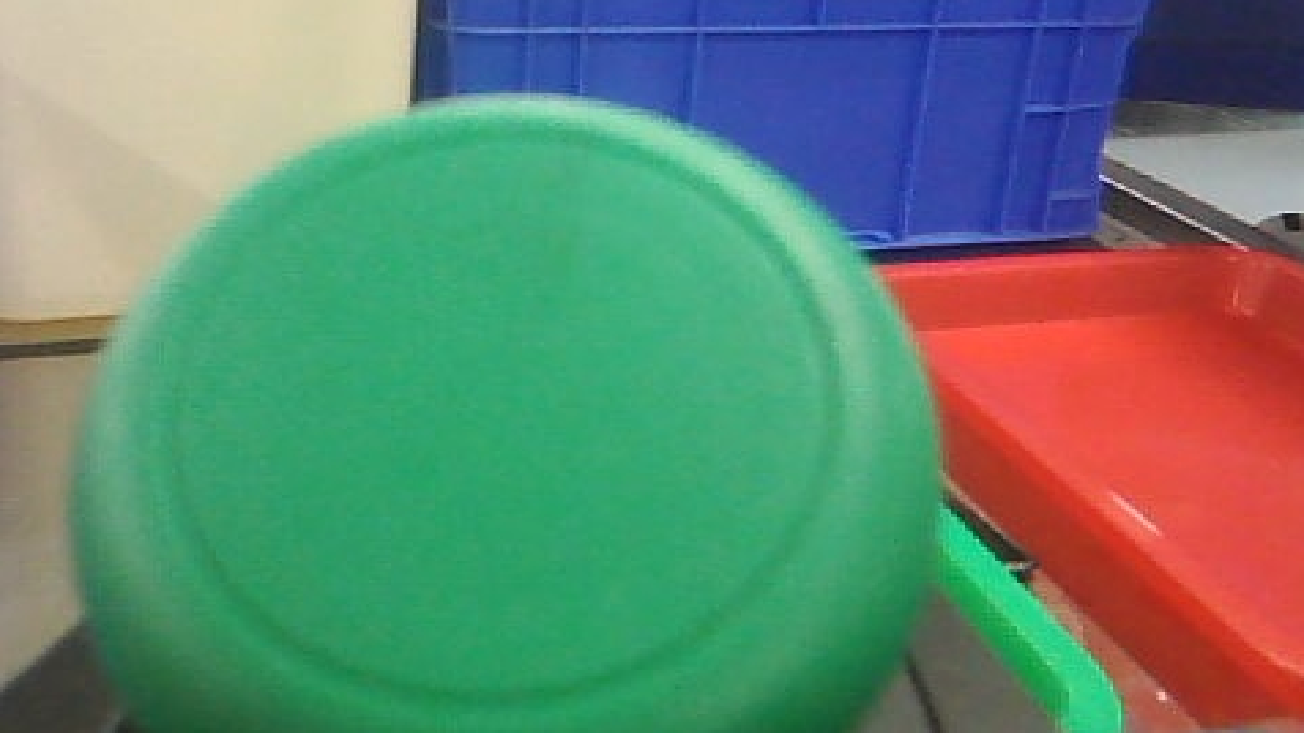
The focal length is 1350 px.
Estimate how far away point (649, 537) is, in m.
0.067
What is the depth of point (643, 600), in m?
0.065
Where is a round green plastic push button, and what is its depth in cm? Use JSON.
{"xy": [507, 477], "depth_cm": 6.8}
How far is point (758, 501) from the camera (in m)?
0.067
